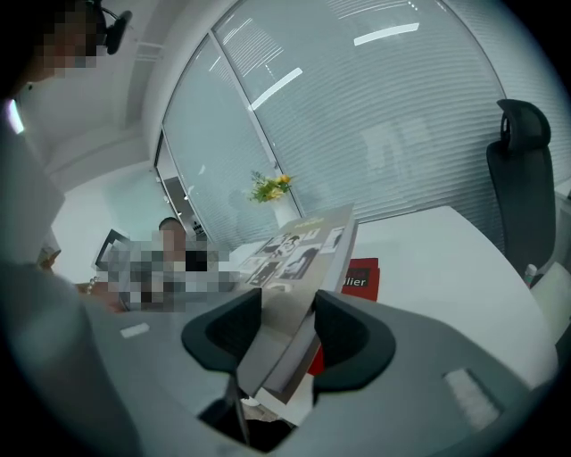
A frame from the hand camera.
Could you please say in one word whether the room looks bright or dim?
Bright
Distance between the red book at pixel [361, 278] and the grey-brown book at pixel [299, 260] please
Between the red book at pixel [361, 278] and the grey-brown book at pixel [299, 260], the distance is 18.8 cm.
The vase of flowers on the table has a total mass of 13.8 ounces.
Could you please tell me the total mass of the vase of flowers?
The vase of flowers has a total mass of 13.8 ounces.
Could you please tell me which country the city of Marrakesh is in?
Morocco
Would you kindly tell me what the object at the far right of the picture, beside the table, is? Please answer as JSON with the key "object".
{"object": "black office chair"}
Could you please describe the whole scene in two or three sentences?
This is a wide-angle view of a bright, office-like room with a white table, glass partitions with blinds and a black high-backed chair. Dark gripper jaws in the foreground are around a thick book, with a red item lying on the table behind it. There are also people on the left, with parts of the image pixelated.
